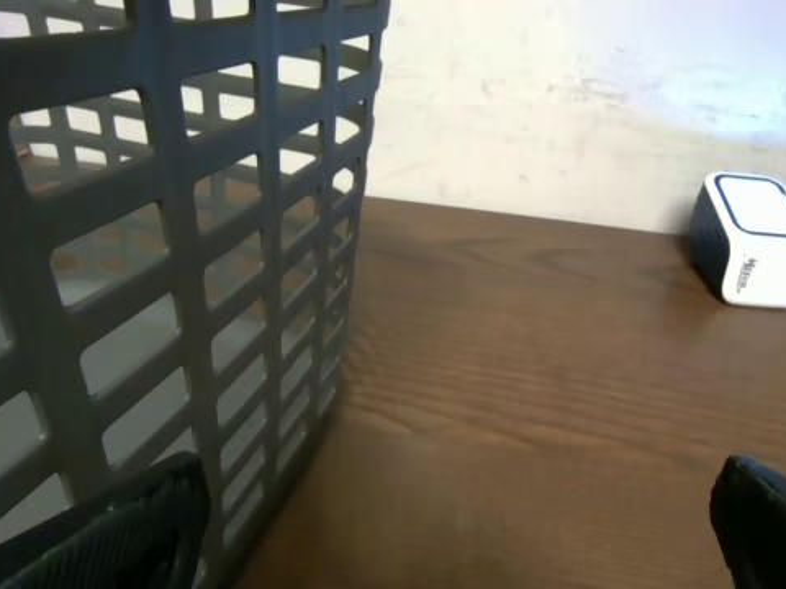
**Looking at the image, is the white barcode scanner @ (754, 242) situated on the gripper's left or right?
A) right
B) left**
A

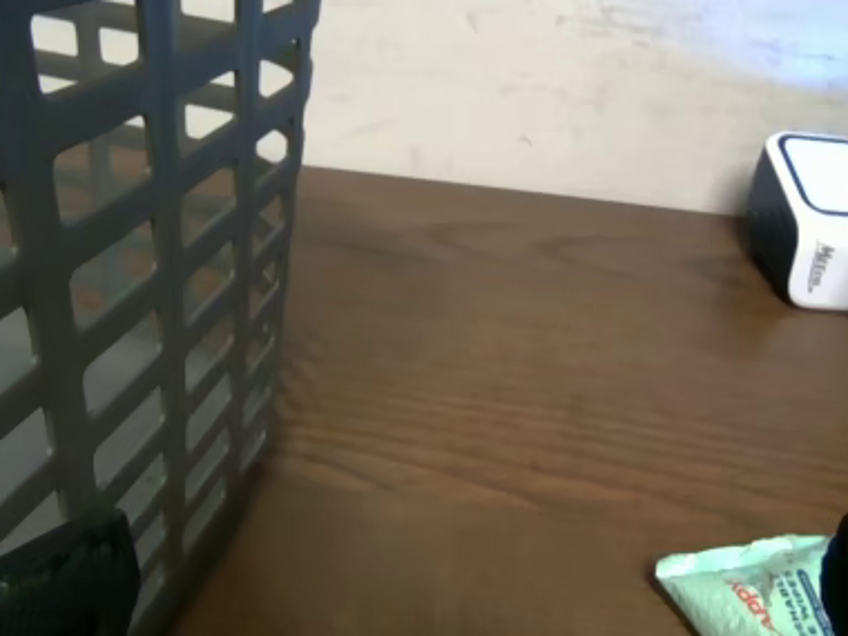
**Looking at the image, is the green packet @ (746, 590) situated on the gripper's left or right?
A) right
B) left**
A

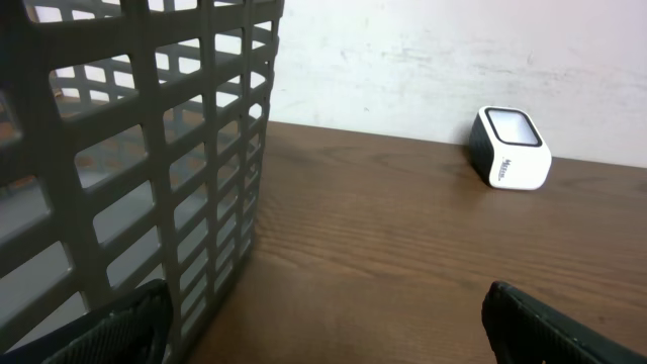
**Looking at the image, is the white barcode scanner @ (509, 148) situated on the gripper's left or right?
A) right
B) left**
A

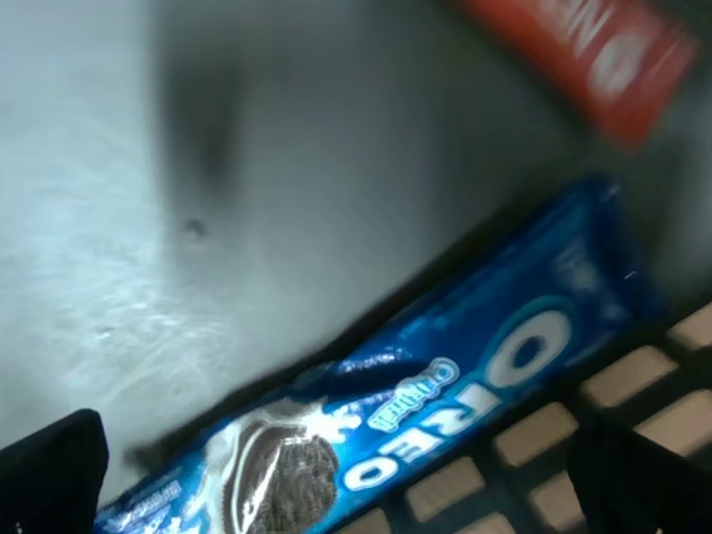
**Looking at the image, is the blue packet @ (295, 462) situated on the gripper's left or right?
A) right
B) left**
B

